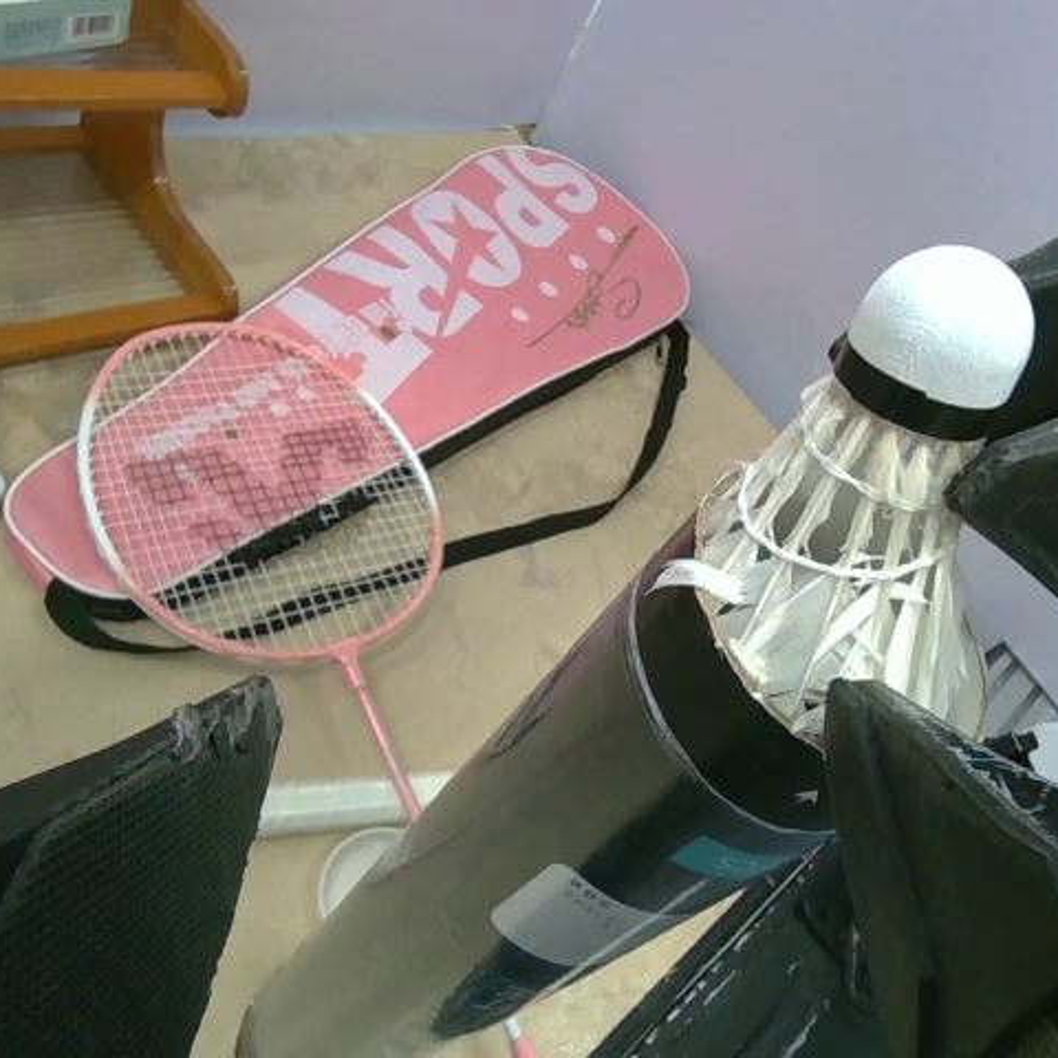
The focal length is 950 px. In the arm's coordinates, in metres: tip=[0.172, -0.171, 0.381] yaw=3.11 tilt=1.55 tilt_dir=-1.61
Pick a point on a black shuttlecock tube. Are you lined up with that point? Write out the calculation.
Black shuttlecock tube: at (635, 799)
Spot straight below the gripper: below the picture
Error right in the picture ≈ 0.029 m
Error up in the picture ≈ 0.004 m
Picture right, in the arm's axes = (cos(yaw), sin(yaw)) = (cos(3.11), sin(3.11)) = (-1.000, 0.032)
Picture up, in the arm's axes = (-sin(yaw), cos(yaw)) = (-0.032, -1.000)
Move = error right × picture right + error up × picture up = 0.029 × (-1.000, 0.032) + 0.004 × (-0.032, -1.000) = (-0.029, -0.003) m
Target = tip + move = (0.172, -0.171) + (-0.029, -0.003) = (0.143, -0.174) m
Distance to move = √((-0.029)² + (-0.003)²) = 0.029 m
Lined up (within 0.02 m)? 0.029 ≥ 0.02, so no
